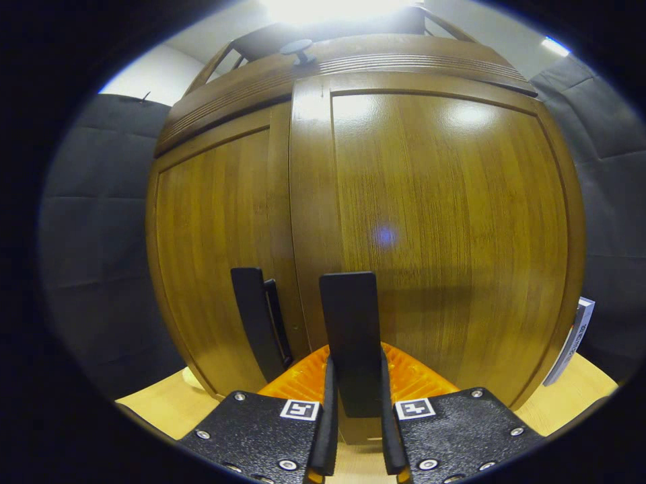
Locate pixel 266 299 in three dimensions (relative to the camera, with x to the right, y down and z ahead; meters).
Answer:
(-0.045, 0.050, 0.159)

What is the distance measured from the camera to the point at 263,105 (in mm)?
195

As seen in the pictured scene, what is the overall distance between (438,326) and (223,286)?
0.212 m

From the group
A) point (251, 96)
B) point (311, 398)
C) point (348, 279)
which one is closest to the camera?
point (311, 398)

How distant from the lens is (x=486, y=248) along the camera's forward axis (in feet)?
0.403

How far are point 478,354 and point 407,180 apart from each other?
0.176 metres

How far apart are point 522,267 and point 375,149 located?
0.511ft

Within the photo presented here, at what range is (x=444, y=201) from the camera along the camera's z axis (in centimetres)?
13.0

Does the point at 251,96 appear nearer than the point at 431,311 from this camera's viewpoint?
No

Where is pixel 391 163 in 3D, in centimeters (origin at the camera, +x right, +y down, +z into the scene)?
(4.7, -6.3, 13.8)

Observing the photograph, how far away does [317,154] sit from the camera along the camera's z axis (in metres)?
0.146

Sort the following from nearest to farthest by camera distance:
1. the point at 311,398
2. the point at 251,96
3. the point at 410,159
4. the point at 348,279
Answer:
the point at 311,398 → the point at 348,279 → the point at 410,159 → the point at 251,96

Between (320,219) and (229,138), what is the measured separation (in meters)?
0.172

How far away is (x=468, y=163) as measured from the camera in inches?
4.78

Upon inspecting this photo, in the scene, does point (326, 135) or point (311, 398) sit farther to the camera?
point (326, 135)

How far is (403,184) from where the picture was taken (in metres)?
0.137

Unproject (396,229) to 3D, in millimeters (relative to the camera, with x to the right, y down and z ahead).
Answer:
(49, -10, 140)

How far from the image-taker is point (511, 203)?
4.51 inches

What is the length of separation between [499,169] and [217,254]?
278mm

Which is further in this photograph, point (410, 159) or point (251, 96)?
point (251, 96)

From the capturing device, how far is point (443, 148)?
0.125m

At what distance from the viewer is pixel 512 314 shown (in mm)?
116

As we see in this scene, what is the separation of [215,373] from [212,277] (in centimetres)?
18.3
